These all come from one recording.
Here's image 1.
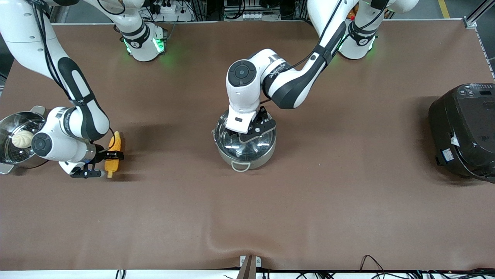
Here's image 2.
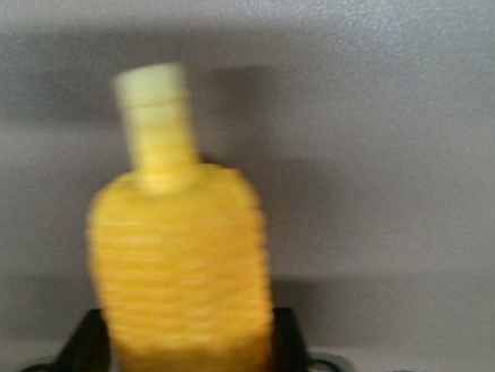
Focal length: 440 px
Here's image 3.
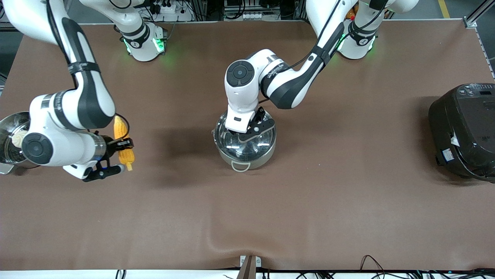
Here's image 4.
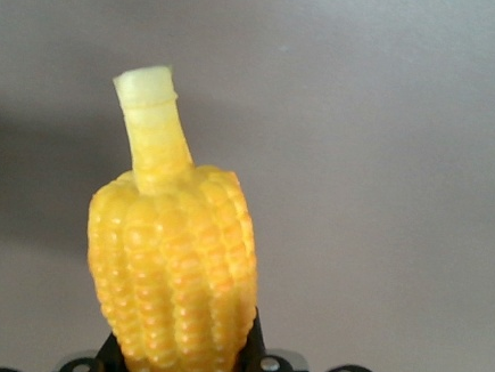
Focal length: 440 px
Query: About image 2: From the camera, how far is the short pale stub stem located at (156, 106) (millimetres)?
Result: 118
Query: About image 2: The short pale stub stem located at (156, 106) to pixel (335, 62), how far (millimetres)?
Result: 54
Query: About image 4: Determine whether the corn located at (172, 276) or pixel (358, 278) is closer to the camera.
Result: corn located at (172, 276)
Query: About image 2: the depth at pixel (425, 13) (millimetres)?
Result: 125
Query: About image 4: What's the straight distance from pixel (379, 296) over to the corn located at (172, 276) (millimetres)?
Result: 321
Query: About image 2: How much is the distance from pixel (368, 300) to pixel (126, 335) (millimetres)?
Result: 81
